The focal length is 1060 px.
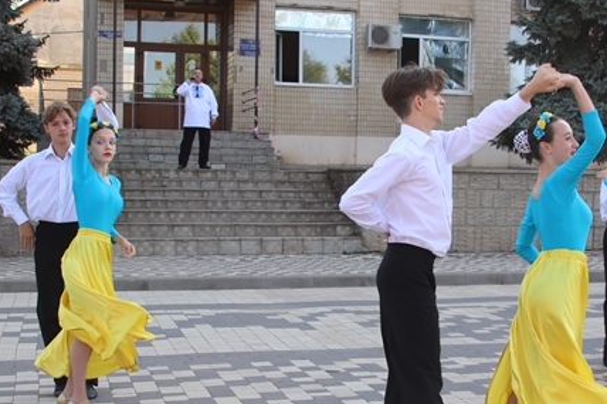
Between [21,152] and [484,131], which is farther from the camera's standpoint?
[21,152]

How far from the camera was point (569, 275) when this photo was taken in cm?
524

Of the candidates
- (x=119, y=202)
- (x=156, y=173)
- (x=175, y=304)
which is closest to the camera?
(x=119, y=202)

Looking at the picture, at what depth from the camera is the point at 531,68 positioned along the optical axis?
26120 mm

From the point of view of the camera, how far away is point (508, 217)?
704 inches

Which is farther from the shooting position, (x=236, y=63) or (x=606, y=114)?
(x=236, y=63)

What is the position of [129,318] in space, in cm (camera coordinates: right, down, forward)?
(-108, 73, 670)

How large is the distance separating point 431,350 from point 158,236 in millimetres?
13016

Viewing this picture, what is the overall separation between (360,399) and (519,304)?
2.33 m

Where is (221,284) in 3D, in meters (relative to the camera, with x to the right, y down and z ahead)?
(-1.06, 1.07, 13.91)

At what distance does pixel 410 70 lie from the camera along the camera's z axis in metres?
4.93

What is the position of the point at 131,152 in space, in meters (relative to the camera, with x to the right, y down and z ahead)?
(-3.66, -1.05, 22.96)

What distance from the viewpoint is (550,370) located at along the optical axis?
4.95m

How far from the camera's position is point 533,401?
4.96 m

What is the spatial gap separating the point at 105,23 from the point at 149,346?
17.2 m

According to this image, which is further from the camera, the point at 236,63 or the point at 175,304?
the point at 236,63

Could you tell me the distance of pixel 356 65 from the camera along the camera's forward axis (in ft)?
87.0

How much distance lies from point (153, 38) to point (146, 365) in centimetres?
1883

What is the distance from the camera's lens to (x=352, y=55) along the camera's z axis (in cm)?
2650

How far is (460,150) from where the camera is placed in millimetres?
4914

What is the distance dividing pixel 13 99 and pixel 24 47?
101 cm

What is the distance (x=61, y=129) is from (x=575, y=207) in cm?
362

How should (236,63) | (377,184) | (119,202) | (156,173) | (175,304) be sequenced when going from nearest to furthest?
(377,184) < (119,202) < (175,304) < (156,173) < (236,63)
